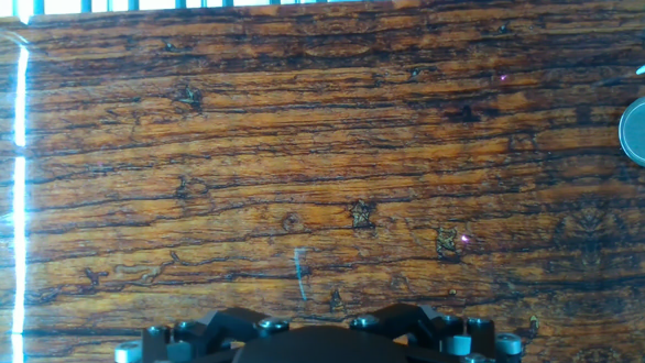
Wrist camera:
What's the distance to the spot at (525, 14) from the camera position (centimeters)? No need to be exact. 43 cm.
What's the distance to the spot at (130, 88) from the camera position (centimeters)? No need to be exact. 43 cm.
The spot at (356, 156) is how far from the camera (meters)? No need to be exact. 0.43 m.
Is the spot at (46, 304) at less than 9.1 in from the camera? No.
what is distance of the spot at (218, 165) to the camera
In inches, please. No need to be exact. 17 in.
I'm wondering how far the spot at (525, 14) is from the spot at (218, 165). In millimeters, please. 296 mm.
